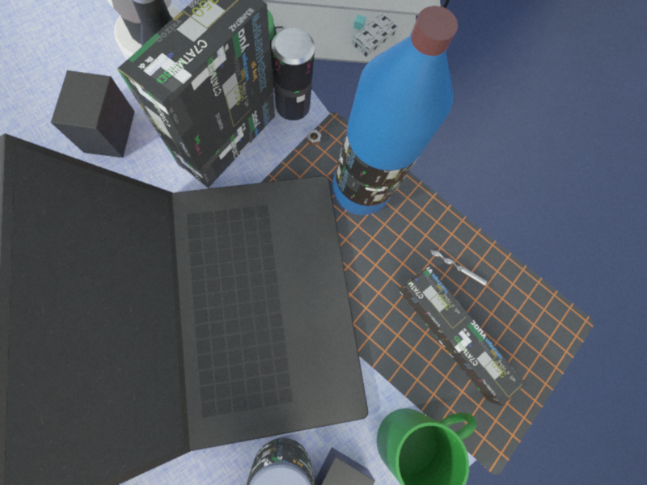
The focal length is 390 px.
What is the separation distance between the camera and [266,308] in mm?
517

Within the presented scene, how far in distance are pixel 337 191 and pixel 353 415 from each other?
0.970 feet

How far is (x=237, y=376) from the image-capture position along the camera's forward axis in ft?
1.617

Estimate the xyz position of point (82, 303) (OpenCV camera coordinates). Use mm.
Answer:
(-240, 61, 391)

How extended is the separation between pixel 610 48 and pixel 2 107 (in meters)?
2.109

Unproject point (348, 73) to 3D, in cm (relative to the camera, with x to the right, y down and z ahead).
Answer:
(10.0, -66.2, 153.2)

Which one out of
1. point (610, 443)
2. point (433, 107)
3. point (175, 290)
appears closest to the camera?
point (433, 107)

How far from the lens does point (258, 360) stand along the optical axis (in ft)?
1.641

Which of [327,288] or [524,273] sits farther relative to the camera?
[524,273]

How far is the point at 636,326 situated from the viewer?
1.373 m

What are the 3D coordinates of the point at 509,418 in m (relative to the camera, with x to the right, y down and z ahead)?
(0.246, 0.233, 0.519)

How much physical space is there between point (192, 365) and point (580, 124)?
1.713 metres

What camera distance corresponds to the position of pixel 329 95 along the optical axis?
1.500 m

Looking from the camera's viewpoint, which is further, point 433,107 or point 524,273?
point 524,273

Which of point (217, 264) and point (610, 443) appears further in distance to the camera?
point (610, 443)

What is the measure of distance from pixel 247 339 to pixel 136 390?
13.7 cm

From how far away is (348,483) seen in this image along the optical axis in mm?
446

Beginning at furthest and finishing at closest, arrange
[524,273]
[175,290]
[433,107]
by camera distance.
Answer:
[524,273] > [175,290] > [433,107]

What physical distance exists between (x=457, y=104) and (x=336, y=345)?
1.327 m

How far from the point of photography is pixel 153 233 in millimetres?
496

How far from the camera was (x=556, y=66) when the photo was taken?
5.317 feet

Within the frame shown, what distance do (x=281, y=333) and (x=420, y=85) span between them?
0.340 meters

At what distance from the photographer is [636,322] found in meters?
1.376
